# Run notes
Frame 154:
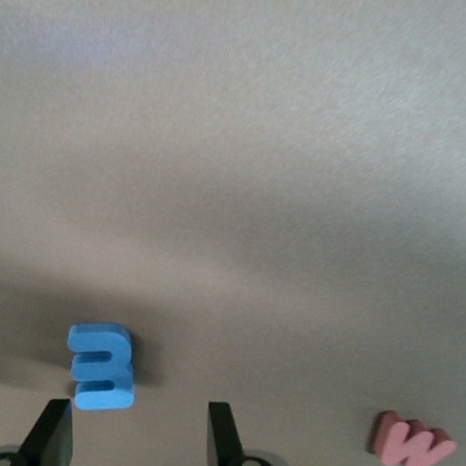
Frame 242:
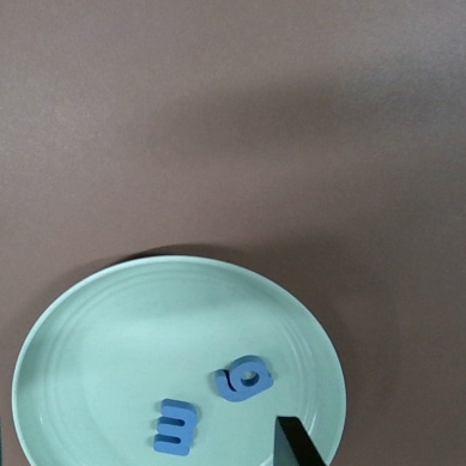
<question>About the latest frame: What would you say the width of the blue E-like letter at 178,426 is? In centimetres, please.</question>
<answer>2.5cm.</answer>
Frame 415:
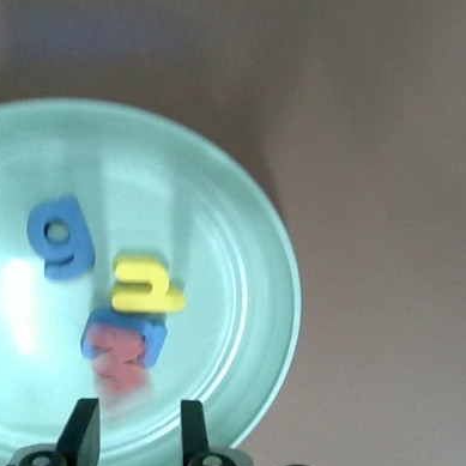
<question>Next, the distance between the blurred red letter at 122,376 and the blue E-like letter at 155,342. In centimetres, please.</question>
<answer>2.8cm.</answer>
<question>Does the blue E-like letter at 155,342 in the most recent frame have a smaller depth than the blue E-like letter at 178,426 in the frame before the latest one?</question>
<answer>Yes.</answer>
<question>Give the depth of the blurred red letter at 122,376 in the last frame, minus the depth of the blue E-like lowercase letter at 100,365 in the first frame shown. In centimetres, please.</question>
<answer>4.6cm.</answer>
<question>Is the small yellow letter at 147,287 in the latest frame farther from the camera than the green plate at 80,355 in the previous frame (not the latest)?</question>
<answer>No.</answer>
